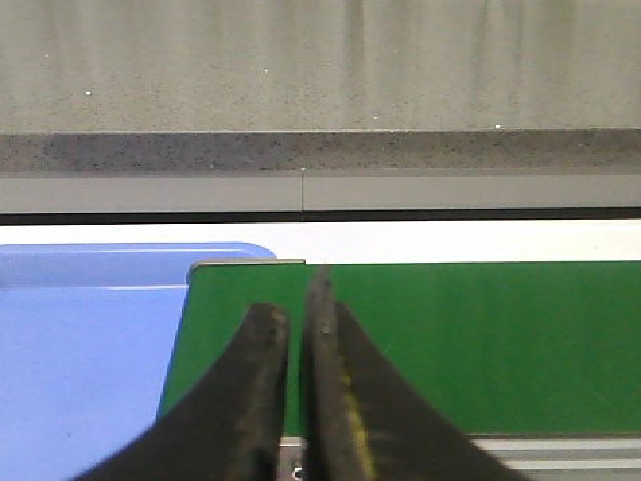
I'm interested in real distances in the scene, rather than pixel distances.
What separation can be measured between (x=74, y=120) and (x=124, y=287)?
18.0 cm

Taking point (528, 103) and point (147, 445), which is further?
point (528, 103)

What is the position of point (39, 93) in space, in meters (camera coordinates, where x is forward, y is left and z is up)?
(0.680, 0.295, 0.154)

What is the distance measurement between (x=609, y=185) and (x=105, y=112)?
18.98 inches

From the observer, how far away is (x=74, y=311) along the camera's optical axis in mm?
516

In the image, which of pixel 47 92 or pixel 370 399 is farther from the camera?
pixel 47 92

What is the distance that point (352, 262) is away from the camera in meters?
0.582

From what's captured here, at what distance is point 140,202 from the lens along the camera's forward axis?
62.4cm

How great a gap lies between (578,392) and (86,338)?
332mm

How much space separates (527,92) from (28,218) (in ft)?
1.674

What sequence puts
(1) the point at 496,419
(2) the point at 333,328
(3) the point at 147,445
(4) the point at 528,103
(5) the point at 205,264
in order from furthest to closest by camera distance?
1. (4) the point at 528,103
2. (5) the point at 205,264
3. (1) the point at 496,419
4. (2) the point at 333,328
5. (3) the point at 147,445

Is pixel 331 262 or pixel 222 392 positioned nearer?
pixel 222 392

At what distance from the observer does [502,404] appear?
1.127ft

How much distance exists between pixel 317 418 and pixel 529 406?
28.3cm

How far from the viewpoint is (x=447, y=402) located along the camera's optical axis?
13.60 inches

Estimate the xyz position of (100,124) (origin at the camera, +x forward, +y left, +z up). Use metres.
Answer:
(0.602, 0.204, 0.107)

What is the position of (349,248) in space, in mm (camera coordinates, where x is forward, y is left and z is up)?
(601, -26, -7)

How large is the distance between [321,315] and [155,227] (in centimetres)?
54.8

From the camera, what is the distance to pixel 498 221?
25.07 inches

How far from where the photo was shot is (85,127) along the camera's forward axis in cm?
59.5

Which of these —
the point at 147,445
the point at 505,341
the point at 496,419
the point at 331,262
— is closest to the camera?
the point at 147,445

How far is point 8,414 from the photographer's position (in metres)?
0.423

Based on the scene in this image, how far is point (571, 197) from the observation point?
629 millimetres
